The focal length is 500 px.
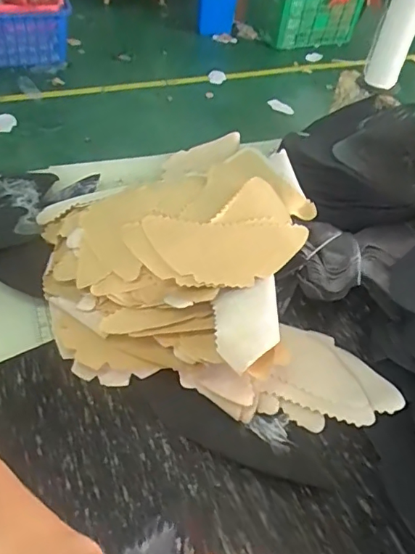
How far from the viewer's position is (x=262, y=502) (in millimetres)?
363

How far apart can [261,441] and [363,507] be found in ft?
0.274

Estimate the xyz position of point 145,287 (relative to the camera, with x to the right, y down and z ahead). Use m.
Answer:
(-0.056, 0.009, 0.446)

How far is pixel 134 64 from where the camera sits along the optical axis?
263.8 cm

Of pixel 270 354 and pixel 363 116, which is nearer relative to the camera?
pixel 270 354

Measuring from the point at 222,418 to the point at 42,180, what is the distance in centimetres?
35.9

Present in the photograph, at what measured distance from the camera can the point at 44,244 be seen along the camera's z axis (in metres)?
0.506

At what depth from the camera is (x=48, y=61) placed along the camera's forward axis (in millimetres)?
2283

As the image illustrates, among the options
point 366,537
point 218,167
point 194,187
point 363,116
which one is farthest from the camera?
point 363,116

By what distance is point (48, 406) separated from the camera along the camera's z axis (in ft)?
1.291

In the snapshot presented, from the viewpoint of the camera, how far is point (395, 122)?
61.9cm

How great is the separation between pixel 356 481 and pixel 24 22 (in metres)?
2.282

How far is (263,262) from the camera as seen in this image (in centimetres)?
44.2

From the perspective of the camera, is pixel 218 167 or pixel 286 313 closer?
pixel 286 313

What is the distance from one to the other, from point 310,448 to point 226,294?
137 mm

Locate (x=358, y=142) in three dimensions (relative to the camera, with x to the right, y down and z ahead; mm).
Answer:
(184, -165, 612)

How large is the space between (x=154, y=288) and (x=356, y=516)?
0.772ft

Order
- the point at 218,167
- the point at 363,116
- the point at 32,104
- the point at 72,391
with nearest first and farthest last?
the point at 72,391
the point at 218,167
the point at 363,116
the point at 32,104

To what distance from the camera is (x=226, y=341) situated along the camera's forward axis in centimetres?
38.2

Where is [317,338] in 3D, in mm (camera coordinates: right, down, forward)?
(100, 57, 465)

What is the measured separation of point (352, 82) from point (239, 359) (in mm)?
529

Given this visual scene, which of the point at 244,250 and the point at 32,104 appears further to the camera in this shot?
the point at 32,104

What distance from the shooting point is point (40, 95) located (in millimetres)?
2055
